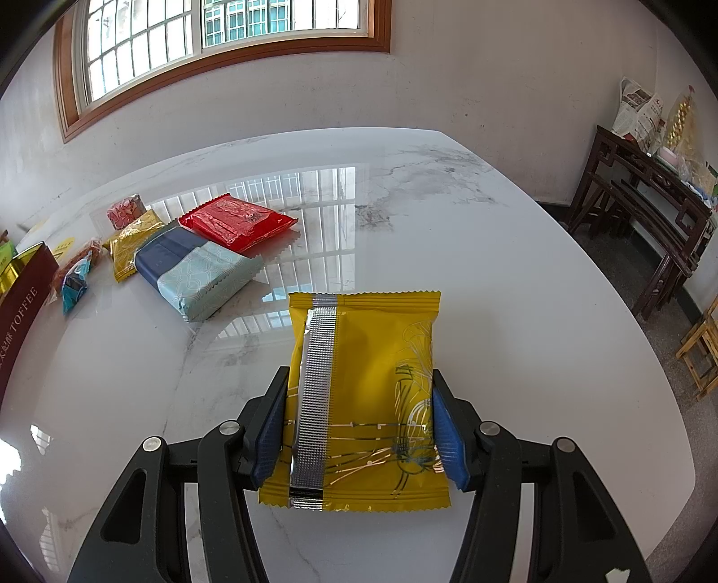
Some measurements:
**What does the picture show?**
A gripper over a glossy white marbled table with several colourful wrapped packets, in a room with a barred window and dark wooden furniture.

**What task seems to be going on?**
Picking up or moving wrapped packets

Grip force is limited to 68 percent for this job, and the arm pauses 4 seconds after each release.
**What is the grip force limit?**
The grip force is limited to 68 percent.

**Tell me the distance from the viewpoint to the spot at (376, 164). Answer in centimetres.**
30.7

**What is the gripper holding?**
A yellow packet with a silver strip

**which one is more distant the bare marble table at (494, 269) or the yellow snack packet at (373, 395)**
bare marble table

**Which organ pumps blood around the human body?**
The heart

